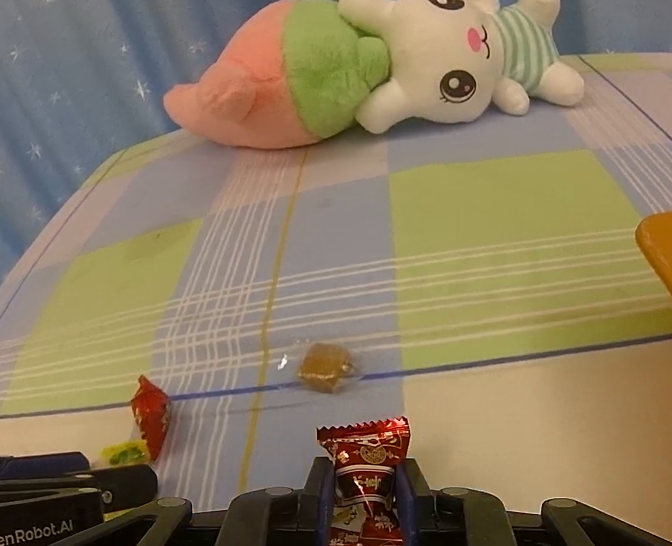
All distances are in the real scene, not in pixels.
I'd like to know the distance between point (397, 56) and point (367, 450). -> 31.5 centimeters
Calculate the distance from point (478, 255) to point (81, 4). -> 62.7 centimeters
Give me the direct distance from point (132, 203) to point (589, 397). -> 44.0 centimeters
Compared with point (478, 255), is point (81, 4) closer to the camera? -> no
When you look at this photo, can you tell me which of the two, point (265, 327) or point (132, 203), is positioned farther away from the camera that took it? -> point (132, 203)
